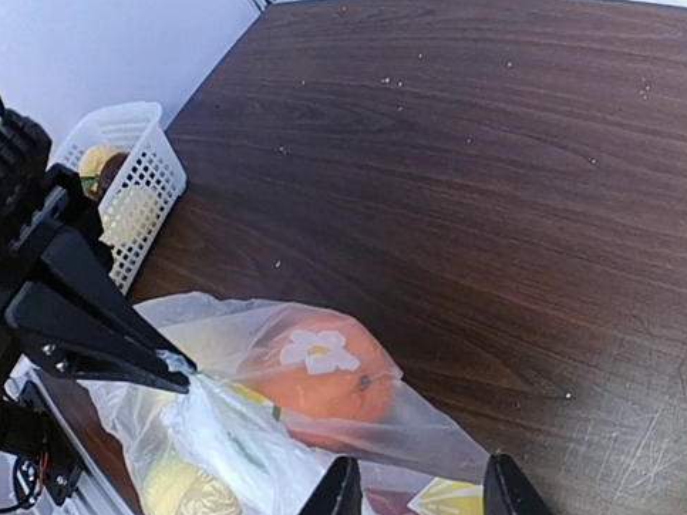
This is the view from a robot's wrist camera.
| required lateral move for the plastic bag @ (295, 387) | left |
| the flower sticker L/R of the gripper | left |
| forward reach from the gripper tips to the plastic bag | 11.0cm |
| the flower sticker forward offset from the fingertips along the gripper's pointing direction | 13.0cm |
